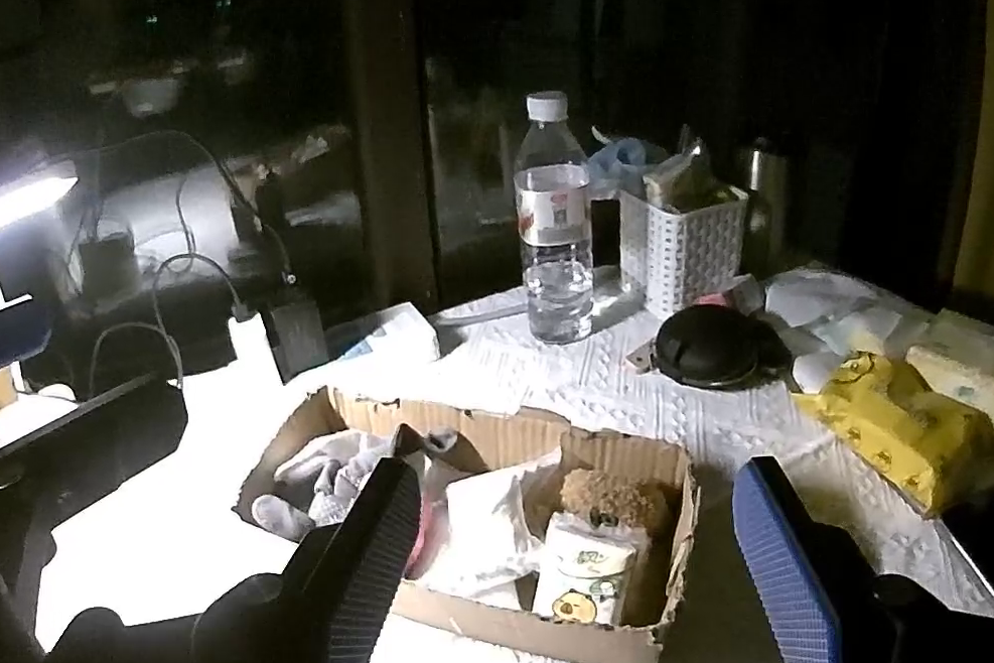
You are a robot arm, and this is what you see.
Q1. Based on this photo, what's the distance between the small tissue pack @ <586, 572> and the black round case @ <712, 351>? I need it in meters. Answer in a sentence.
A1. That's roughly 0.249 m.

Q2. What's the grasp width for the black round case @ <712, 351>? I need it in meters. Tell me briefly.
A2. 0.071 m, roughly.

Q3. How long would a straight line from the brown plush @ <616, 497> to the shallow cardboard box @ <647, 638> be? I need it in meters. Tell me briefly.
A3. Best guess: 0.096 m.

Q4. Need the closer of the yellow wipes pack @ <898, 431> and the black round case @ <712, 351> to the camera. Answer in a sentence.
A4. The yellow wipes pack is closest.

Q5. What's the depth to the white soft pouch @ <490, 532>? I need it in meters. Tell me briefly.
A5. Roughly 0.338 m from the viewpoint.

Q6. Depth of the white basket @ <692, 250> from the viewer? I need it in meters. Tell me briefly.
A6. Somewhere near 0.572 m.

Q7. Which one is closer to the lens, the small tissue pack @ <586, 572> or the brown plush @ <616, 497>, in this image? Tell me briefly.
A7. The small tissue pack, I think.

